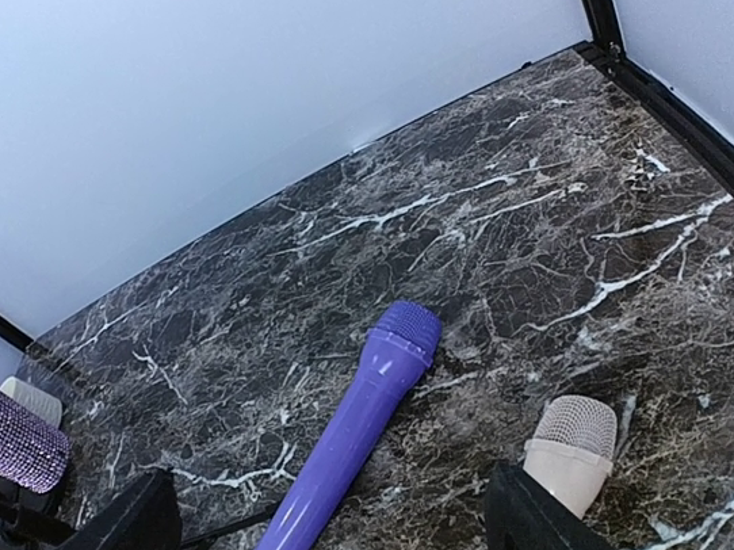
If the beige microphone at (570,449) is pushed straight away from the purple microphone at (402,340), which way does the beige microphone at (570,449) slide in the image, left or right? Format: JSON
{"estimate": "right"}
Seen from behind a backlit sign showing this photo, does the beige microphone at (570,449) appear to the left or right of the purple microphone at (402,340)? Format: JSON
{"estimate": "left"}
